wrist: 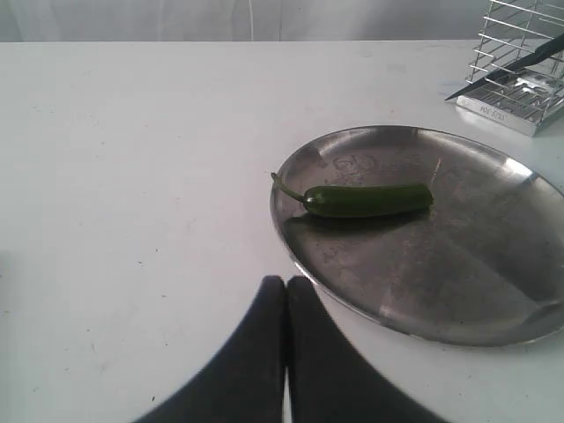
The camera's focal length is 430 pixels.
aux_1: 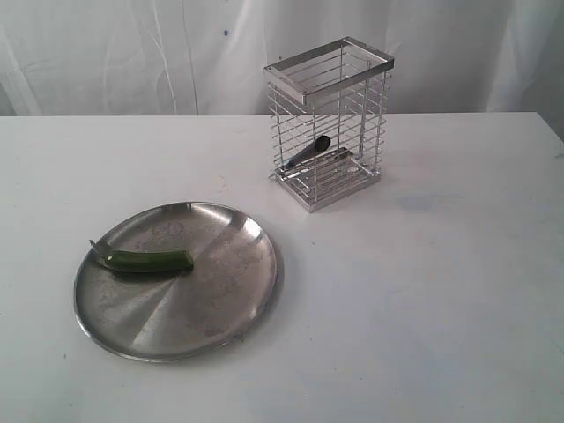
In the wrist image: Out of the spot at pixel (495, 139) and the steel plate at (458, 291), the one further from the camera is the spot at pixel (495, 139).
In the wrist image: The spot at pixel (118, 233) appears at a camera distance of 0.343 m.
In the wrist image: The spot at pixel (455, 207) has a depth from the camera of 0.385 m.
